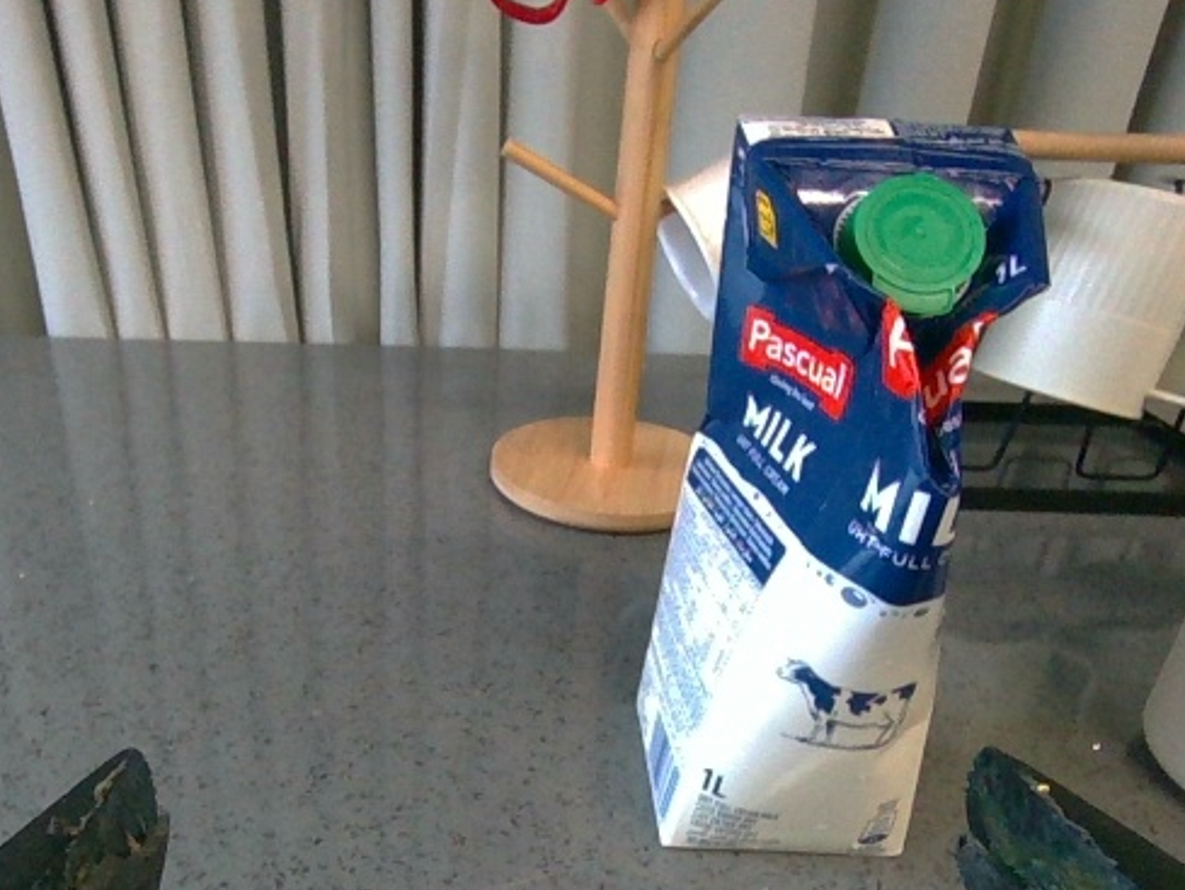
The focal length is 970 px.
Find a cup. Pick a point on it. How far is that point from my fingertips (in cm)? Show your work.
Where the fingertips would meet: at (543, 764), depth ≈ 10.2 cm
Cup: at (1132, 248), depth ≈ 43.1 cm
Forward = object depth − fingertip depth = 43.1 − 10.2 = 32.9 cm
Right of the fingertips ≈ 29.4 cm
Down from the fingertips ≈ -16.2 cm
Straight-line distance = √(forward² + right² + down²) = √(32.9² + 29.4² + (-16.2)²) = 47.0 cm
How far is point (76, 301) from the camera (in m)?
0.719
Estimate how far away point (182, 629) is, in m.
0.395
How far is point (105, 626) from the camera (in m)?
0.395
